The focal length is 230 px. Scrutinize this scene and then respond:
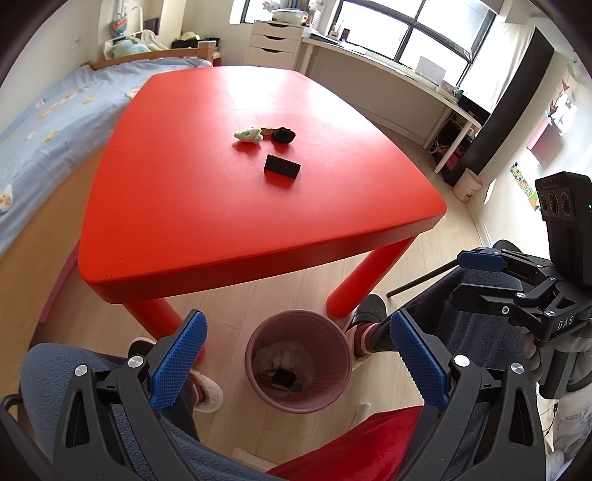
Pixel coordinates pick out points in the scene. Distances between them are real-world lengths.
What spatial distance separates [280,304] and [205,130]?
20.49 inches

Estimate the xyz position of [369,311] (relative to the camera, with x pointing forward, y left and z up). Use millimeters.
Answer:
(644, -213, -182)

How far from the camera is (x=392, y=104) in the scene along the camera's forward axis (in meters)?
1.647

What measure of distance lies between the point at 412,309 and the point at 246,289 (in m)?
0.472

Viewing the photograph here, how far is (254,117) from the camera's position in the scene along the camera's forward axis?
333 mm

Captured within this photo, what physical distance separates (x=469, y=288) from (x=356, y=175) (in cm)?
22.5

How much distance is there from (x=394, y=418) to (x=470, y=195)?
5.854ft

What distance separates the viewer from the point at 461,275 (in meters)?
0.289

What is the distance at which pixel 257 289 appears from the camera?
67.6cm

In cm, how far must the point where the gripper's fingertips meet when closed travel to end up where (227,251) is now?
8.6

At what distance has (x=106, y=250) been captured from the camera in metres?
0.150

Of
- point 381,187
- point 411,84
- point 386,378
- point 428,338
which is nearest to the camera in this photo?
point 428,338

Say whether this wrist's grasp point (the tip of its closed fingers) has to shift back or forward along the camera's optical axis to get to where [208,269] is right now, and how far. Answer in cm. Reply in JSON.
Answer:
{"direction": "forward", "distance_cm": 4.6}

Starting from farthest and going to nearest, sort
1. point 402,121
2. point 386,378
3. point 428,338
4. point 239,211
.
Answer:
point 402,121 > point 386,378 > point 239,211 > point 428,338

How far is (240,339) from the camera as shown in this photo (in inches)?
22.76

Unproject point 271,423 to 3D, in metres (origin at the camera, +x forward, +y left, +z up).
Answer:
(0.467, 0.071, -0.451)

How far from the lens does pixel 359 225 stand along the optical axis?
239mm

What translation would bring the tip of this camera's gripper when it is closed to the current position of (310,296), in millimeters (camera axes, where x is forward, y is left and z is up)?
(577, -38, -111)

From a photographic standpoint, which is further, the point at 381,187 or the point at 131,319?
the point at 131,319

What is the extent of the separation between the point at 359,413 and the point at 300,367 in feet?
0.772

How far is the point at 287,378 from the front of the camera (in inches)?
20.61

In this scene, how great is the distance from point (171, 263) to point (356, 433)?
1.223 ft

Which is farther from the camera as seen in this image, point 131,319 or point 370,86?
point 370,86

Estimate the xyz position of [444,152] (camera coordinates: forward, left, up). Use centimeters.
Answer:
(160.1, -131.6, 88.6)

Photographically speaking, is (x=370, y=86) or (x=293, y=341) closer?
(x=293, y=341)

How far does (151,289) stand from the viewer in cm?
16.8

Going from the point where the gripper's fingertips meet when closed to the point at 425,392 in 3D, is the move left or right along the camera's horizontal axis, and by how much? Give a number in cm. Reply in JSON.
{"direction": "right", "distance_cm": 4.9}
